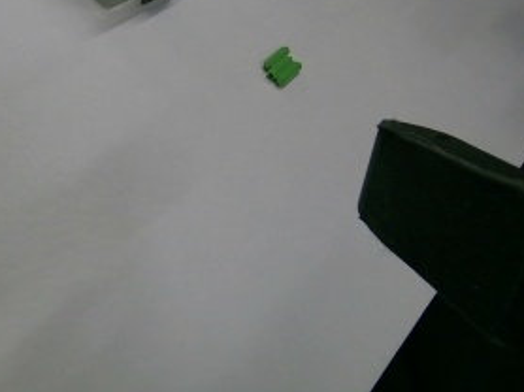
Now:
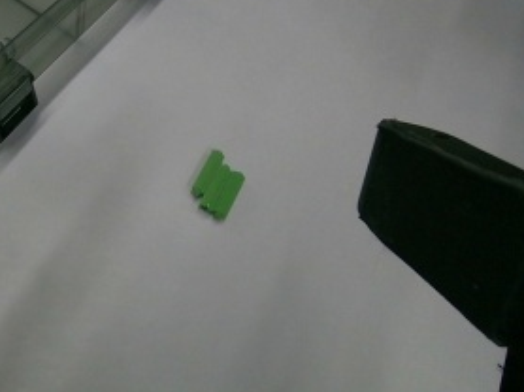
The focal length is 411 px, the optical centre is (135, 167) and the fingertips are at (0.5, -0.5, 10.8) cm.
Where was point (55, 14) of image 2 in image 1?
out of view
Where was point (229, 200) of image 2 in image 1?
[288, 78]
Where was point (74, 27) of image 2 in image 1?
out of view
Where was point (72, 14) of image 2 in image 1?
out of view
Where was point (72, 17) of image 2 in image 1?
out of view
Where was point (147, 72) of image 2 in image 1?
out of view
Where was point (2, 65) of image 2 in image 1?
out of view
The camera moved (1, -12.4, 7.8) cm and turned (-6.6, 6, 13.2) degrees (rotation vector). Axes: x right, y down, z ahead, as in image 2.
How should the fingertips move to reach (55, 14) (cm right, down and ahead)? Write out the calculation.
In image 1: out of view, so can't triangulate
Estimated depth: about 17.2 cm
Right of the camera = (x - centre x) * depth / focal length = (55 - 135) * 17.2 / 411 = -3.3 cm
Down from the camera = (y - centre y) * depth / focal length = (14 - 167) * 17.2 / 411 = -6.4 cm
Offset = (right, down, depth) - fingertips = (-3.3, -6.4, 17.2) - (0.5, -0.5, 10.8) = (-3.8, -5.9, 6.4) cm
Is that point where the fingertips would close? no
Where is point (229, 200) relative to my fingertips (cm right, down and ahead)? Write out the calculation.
In image 1: (288, 78)
Lens distortion: small
Corrected for the turn = (288, 78) rotated by (6.6, -6, -13.2) degrees = (216, 2)
Shift in y = 2 - 200 = -198 px
Pixels from centre = 2 - 167 = -165 px
Depth = (focal length * move down - pixels from centre * move ahead) / shift = (411 * (-12.4) - (-165) * 7.8) / (-198) = (-5096.4 - (-1287)) / (-198) = -3809.4 / (-198) = 19.2 cm
Right of the camera = (x - centre x) * depth / focal length = (229 - 135) * 19.2 / 411 = 4.4 cm
Down from the camera = (y - centre y) * depth / focal length = (200 - 167) * 19.2 / 411 = 1.5 cm
Offset = (right, down, depth) - fingertips = (4.4, 1.5, 19.2) - (0.5, -0.5, 10.8) = (3.9, 2.0, 8.4) cm
Is that point where the fingertips would close? no
